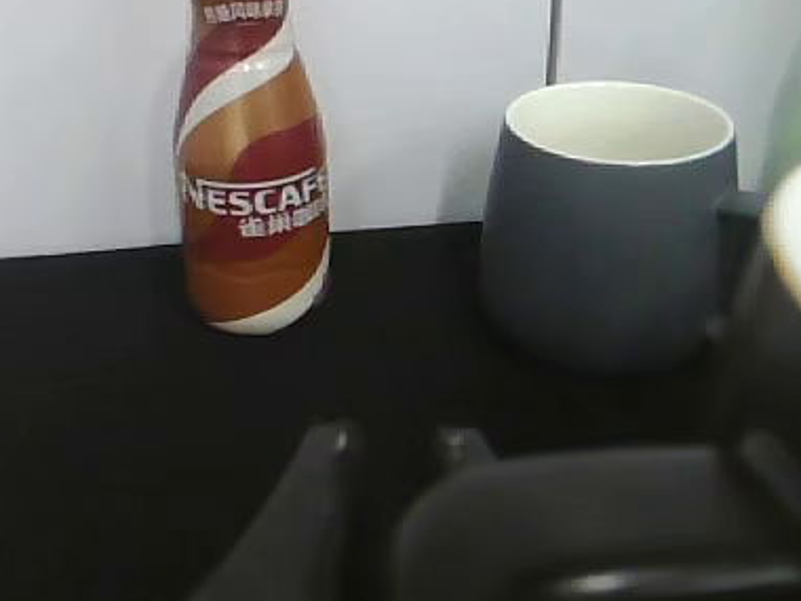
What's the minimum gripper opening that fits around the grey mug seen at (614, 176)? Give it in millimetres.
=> 81 mm.
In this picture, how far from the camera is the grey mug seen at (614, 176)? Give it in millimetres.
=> 334 mm.
